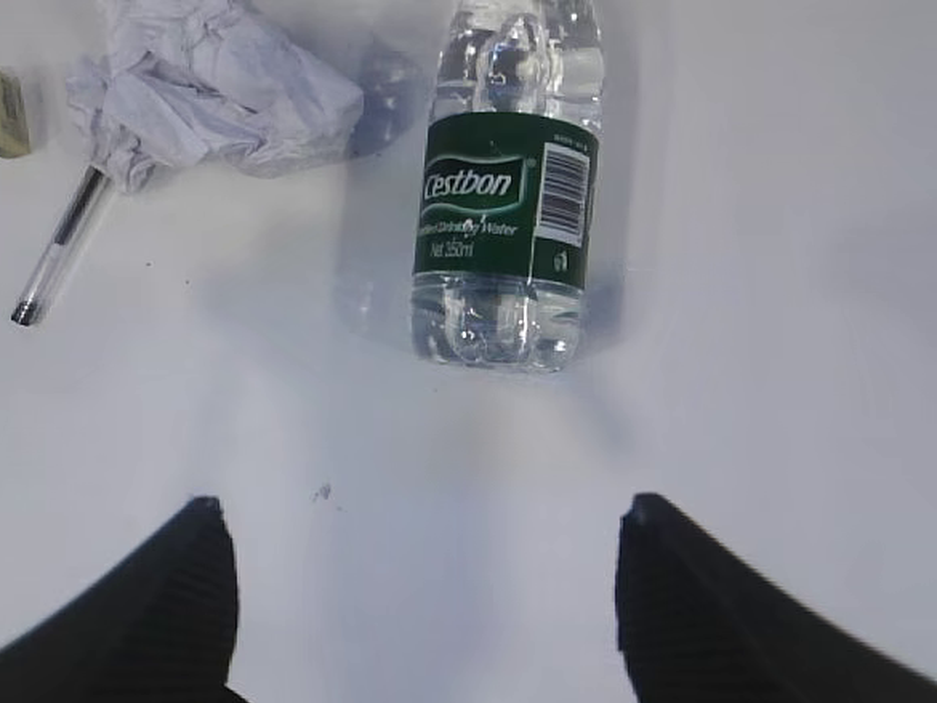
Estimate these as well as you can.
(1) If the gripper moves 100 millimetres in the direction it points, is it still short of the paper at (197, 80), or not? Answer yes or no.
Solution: Yes
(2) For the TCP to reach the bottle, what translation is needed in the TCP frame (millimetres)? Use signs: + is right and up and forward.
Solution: (34, 34, 165)
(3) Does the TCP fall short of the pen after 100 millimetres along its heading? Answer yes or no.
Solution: Yes
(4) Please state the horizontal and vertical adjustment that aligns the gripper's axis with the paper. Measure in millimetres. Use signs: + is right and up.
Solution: (-79, 44)
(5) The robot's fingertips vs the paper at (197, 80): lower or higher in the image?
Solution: Lower
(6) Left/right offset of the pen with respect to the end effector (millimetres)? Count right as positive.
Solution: -160
